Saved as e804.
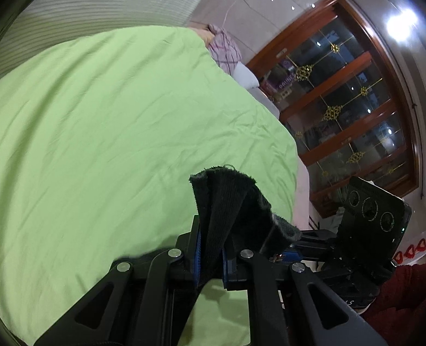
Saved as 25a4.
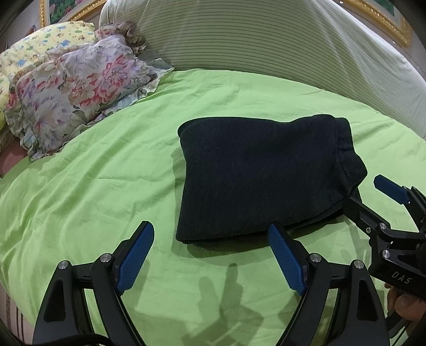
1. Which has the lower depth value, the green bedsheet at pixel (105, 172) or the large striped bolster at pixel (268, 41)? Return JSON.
{"answer": "green bedsheet"}
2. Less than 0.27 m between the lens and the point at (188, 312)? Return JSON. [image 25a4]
{"answer": true}
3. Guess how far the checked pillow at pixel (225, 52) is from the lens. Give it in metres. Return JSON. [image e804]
{"answer_m": 1.08}
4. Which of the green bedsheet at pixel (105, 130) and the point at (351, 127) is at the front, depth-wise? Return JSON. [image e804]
{"answer": "green bedsheet at pixel (105, 130)"}
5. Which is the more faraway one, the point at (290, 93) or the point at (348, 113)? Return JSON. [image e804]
{"answer": "point at (290, 93)"}
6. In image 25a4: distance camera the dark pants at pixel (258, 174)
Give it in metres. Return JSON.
{"answer_m": 0.17}
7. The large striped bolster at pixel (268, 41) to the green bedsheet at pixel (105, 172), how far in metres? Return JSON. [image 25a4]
{"answer_m": 0.50}
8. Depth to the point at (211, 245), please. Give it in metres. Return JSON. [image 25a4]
{"answer_m": 0.18}
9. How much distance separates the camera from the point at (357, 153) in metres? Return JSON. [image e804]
{"answer_m": 1.76}
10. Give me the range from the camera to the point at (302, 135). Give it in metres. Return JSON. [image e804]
{"answer_m": 2.22}
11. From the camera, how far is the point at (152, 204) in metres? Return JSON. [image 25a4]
{"answer_m": 0.21}
